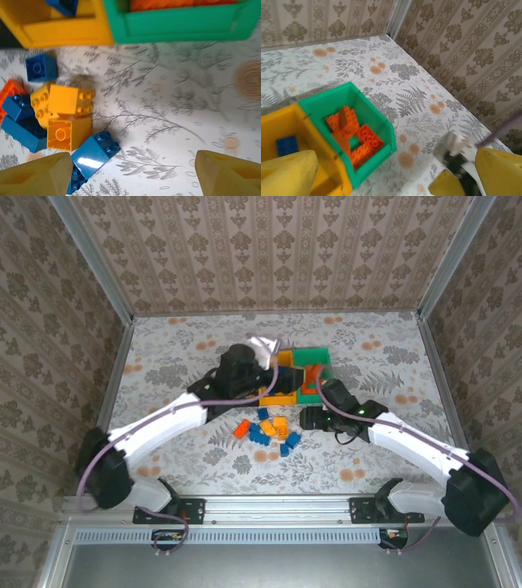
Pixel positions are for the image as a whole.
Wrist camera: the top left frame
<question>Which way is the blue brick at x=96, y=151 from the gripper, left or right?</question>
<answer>left</answer>
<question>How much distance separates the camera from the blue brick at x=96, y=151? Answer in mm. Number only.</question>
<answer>166</answer>
